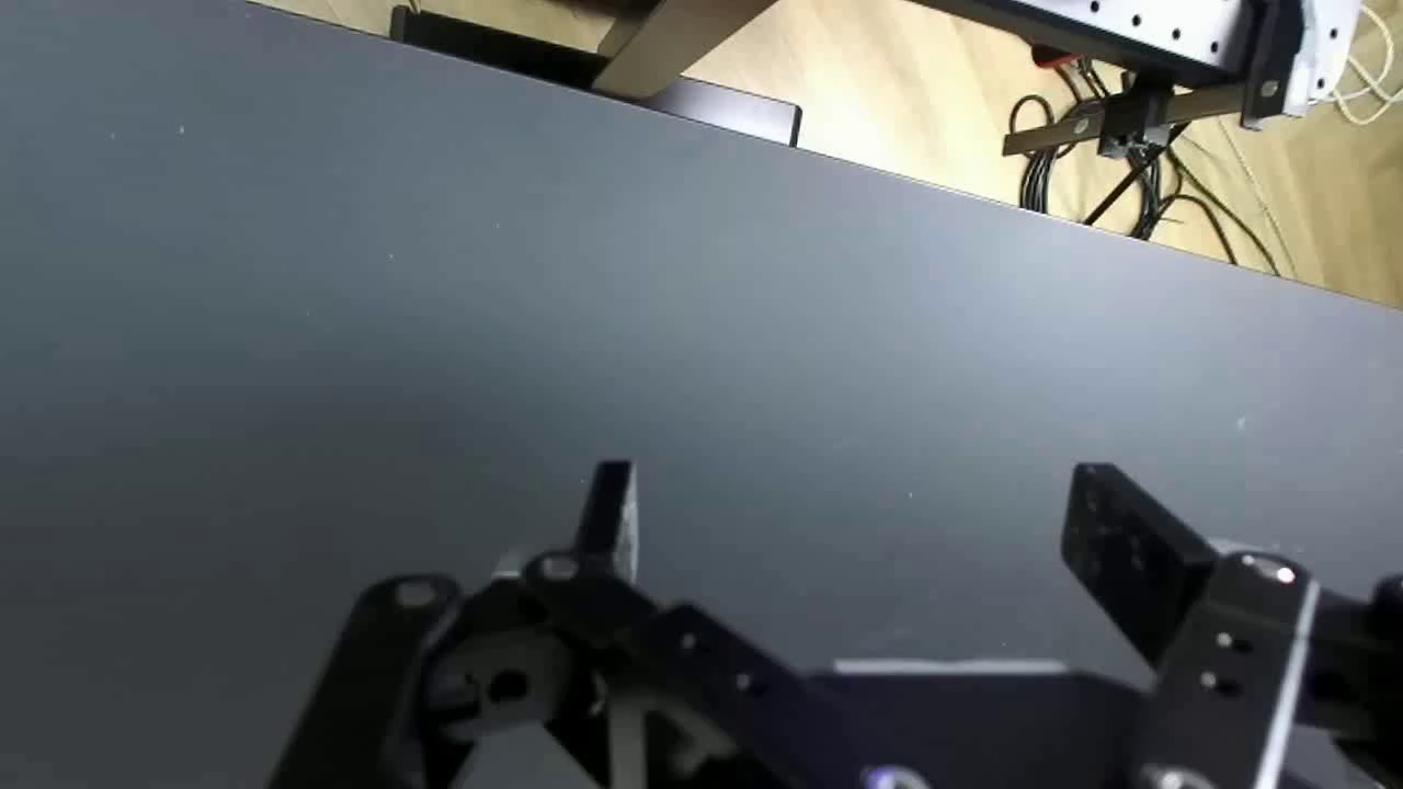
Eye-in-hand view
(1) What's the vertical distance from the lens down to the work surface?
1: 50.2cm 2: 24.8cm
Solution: 1: 50.2cm
